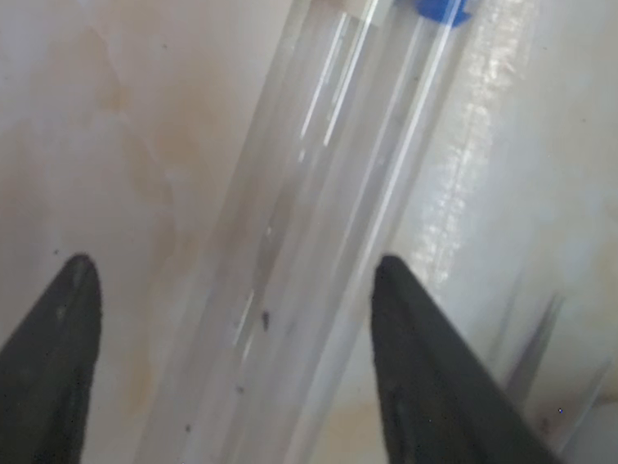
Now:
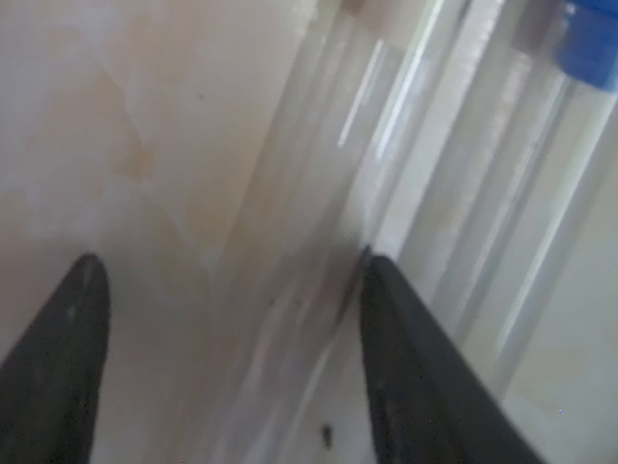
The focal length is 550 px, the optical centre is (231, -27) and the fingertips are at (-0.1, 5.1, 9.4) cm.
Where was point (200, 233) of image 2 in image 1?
[165, 153]
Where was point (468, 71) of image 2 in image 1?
[380, 26]
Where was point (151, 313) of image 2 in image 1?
[128, 217]
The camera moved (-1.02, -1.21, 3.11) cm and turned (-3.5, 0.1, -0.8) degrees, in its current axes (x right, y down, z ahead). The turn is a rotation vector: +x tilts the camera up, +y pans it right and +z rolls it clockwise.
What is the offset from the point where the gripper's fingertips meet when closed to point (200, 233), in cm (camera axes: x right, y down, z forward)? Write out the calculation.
In image 1: (165, 153)
Lens distortion: small
With the camera's turn undone = (165, 153) rotated by (3.5, -0.1, 0.8) degrees = (163, 116)
Shift in y = 116 - 233 = -117 px
Pixels from centre = 116 - (-27) = 143 px
Depth = (focal length · move down - pixels from centre · move ahead) / shift = (550 · (-1.21) - 143 · 3.11) / (-117) = (-665.5 - 444.73) / (-117) = -1110.23 / (-117) = 9.5 cm
Right of the camera ≈ -0.5 cm
Down from the camera ≈ 4.2 cm
From the fingertips = (right, down, depth) - fingertips = (-0.5, 4.2, 9.5) - (-0.1, 5.1, 9.4) = (-0.4, -0.9, 0.1) cm
Would the fingertips close on that exact spot? yes
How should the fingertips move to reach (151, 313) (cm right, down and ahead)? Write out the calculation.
In image 1: (128, 217)
Lens distortion: small
With the camera's turn undone = (128, 217) rotated by (3.5, -0.1, 0.8) degrees = (126, 176)
Shift in y = 176 - 313 = -137 px
Pixels from centre = 176 - (-27) = 203 px
Depth = (focal length · move down - pixels from centre · move ahead) / shift = (550 · (-1.21) - 203 · 3.11) / (-137) = (-665.5 - 631.33) / (-137) = -1296.83 / (-137) = 9.5 cm
Right of the camera ≈ -1.4 cm
Down from the camera ≈ 5.5 cm
From the fingertips = (right, down, depth) - fingertips = (-1.4, 5.5, 9.5) - (-0.1, 5.1, 9.4) = (-1.3, 0.4, 0.1) cm
Would the fingertips close on that exact spot? yes
